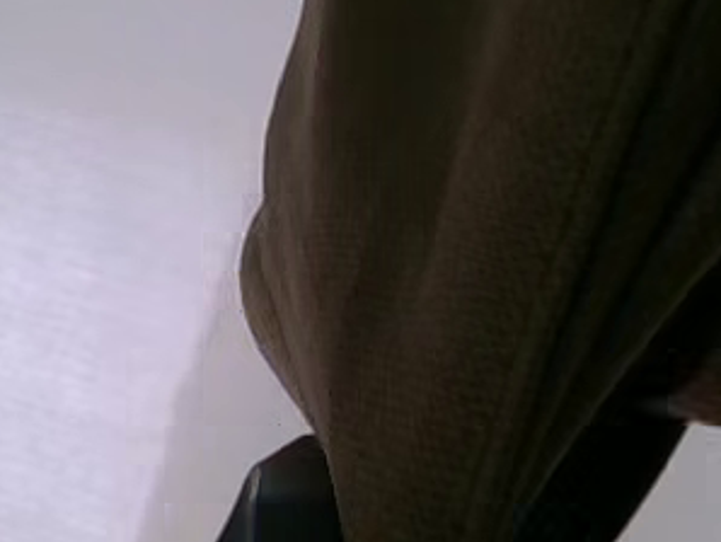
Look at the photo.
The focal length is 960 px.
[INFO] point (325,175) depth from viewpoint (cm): 8.7
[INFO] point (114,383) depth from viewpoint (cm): 58.8
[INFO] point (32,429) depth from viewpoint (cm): 58.4
